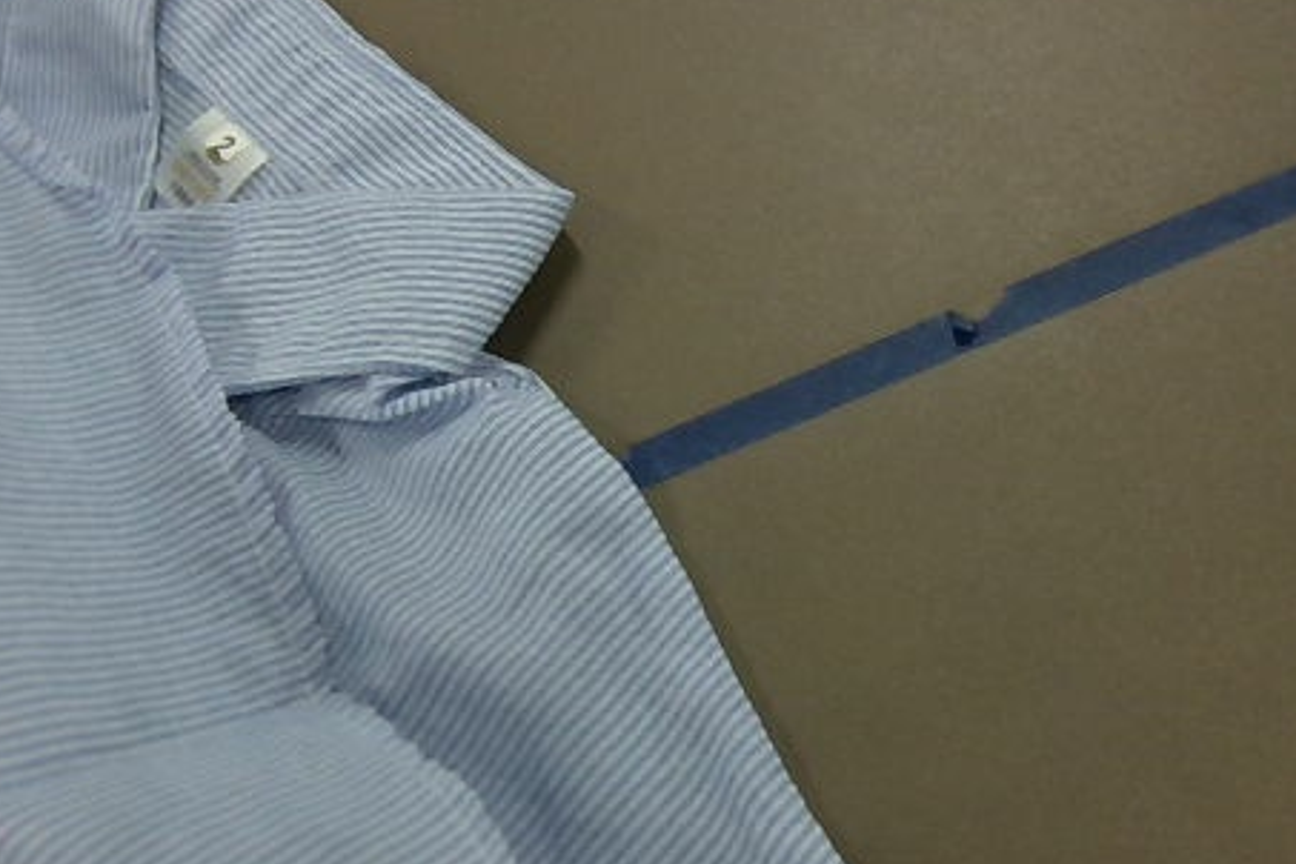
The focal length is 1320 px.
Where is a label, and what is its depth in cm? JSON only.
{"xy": [213, 158], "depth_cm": 31.1}
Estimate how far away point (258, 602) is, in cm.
25.2
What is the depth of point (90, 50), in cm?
32.9
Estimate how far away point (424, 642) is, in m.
0.240
